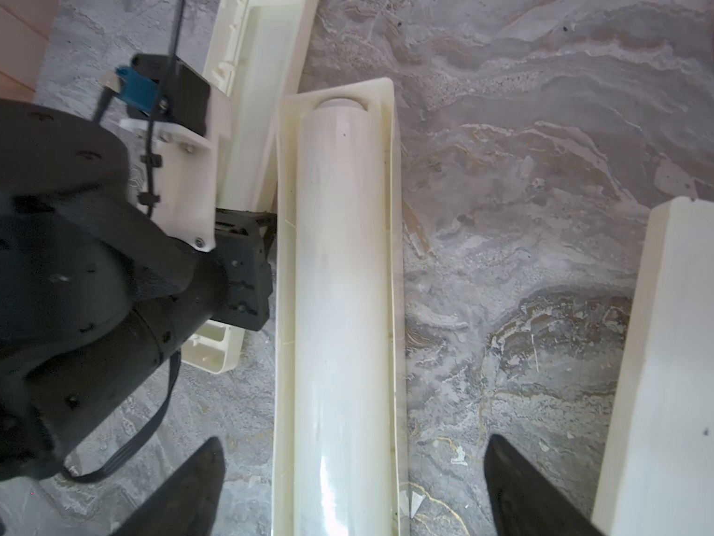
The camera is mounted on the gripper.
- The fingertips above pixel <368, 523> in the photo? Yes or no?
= Yes.
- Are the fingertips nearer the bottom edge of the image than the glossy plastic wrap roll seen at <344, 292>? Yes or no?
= Yes.
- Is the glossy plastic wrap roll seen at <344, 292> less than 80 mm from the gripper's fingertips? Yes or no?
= No.
